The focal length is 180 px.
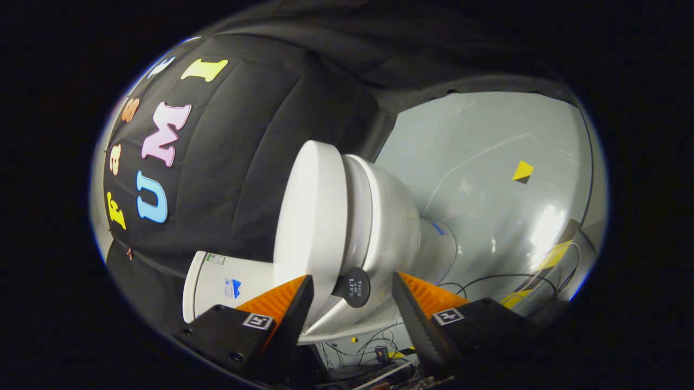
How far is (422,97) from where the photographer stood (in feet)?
2.15

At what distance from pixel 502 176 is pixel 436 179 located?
0.23m

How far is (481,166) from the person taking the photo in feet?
1.22

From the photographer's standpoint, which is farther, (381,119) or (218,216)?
(381,119)

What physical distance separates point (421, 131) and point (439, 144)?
0.13 metres

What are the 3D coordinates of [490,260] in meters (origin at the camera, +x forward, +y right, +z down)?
(0.293, 0.319, 0.154)

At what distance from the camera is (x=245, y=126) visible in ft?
1.96

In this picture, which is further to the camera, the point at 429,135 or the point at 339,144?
the point at 339,144

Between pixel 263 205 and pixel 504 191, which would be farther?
pixel 263 205

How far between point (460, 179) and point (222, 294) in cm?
72.1

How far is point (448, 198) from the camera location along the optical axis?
1.493 ft

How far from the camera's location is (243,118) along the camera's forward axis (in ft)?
1.89

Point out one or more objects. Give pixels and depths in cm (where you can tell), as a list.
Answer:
- round black knob [353,286]
- yellow-and-black marker [522,172]
- black cloth wall [243,135]: 61.2 cm
- white tank [222,281]: 32.5 cm
- grey floor [488,162]: 35.2 cm

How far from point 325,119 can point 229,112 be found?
453 millimetres

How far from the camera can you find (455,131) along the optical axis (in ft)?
1.51

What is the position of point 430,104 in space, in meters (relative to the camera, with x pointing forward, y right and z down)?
(0.575, 0.323, -0.464)

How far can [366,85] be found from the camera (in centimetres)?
72.4

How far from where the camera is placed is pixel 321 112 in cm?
71.3
